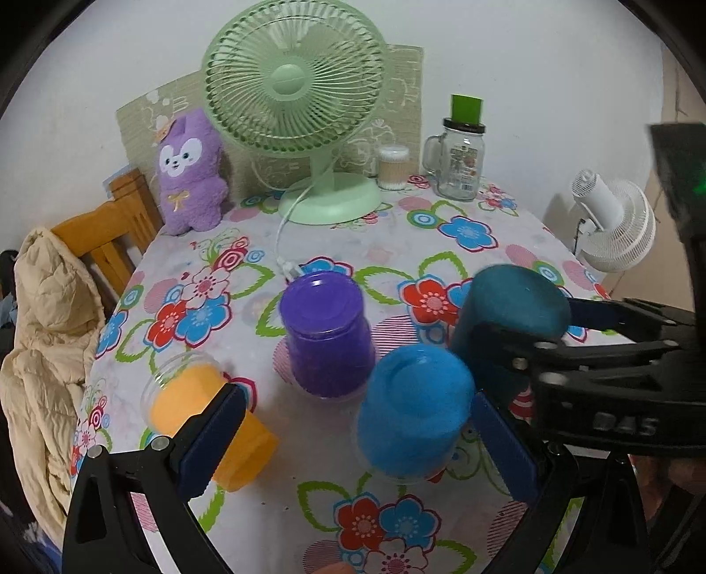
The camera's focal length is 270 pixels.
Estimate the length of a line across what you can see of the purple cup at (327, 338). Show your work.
Real size ≈ 9.0 cm
Edge pixels: (313, 272), (341, 396)
Size in pixels = sqrt((341 - 313)^2 + (396 - 272)^2) = 127 px
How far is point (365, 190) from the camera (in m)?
0.406
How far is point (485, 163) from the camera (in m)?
0.511
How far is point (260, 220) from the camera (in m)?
0.404
